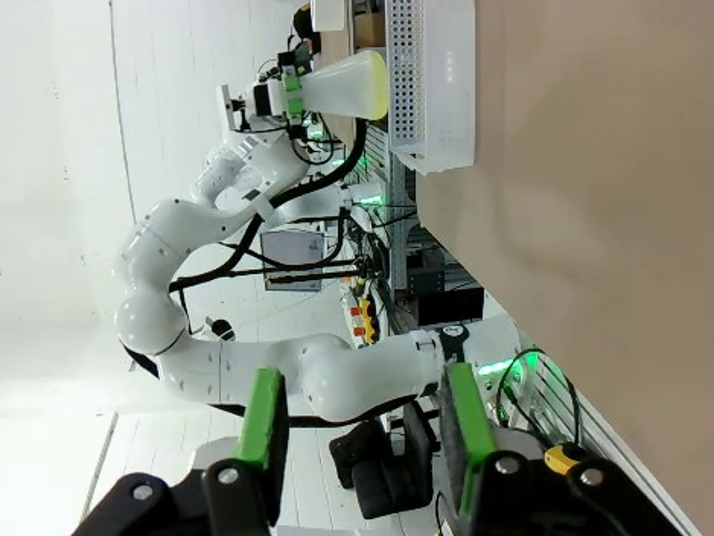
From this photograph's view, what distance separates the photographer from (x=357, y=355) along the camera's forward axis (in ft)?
3.018

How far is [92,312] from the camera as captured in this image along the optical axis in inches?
166.86

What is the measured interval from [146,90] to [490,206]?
12.069ft

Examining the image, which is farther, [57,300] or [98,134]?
[57,300]

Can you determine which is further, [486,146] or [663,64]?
[486,146]

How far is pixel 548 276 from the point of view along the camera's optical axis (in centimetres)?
58.1

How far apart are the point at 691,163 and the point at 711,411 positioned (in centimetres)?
17.9

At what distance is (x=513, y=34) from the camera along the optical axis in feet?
1.893

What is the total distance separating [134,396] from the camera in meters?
3.429

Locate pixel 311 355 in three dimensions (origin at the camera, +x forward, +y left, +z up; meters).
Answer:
(0.920, 0.076, -0.147)

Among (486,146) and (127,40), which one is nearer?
(486,146)

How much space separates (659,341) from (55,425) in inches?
141.66

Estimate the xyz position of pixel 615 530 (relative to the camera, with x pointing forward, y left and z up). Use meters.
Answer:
(0.095, -0.052, -0.053)

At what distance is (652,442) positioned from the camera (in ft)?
1.337

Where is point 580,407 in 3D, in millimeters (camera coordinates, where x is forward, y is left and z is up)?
(774, -338, -211)

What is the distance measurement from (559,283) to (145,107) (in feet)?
12.681

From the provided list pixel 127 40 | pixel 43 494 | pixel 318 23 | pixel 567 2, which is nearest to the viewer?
pixel 567 2

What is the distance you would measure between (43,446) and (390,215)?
262.1 centimetres

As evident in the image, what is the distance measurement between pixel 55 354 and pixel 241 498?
14.252 ft

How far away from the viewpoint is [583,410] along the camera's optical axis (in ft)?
2.511

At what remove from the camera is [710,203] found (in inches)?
12.91

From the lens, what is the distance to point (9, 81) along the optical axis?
3.430 metres

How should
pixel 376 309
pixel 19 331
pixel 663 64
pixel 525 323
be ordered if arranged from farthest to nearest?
1. pixel 19 331
2. pixel 376 309
3. pixel 525 323
4. pixel 663 64
